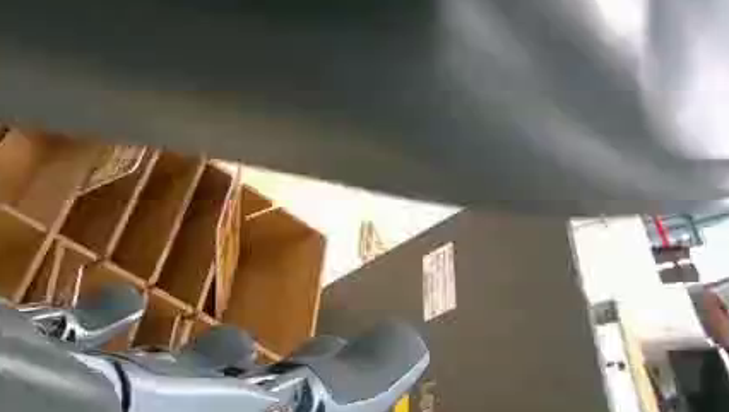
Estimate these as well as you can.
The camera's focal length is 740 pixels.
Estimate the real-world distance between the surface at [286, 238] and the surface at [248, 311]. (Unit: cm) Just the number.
5.5

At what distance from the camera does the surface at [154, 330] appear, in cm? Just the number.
34.9

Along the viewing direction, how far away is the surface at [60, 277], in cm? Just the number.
32.9

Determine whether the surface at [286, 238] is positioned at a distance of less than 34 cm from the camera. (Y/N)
N

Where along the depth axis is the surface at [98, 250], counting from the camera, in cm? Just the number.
34.4

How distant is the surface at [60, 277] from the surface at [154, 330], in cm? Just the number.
5.2

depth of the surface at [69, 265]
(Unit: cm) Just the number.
32.9

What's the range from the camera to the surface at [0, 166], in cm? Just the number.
36.9

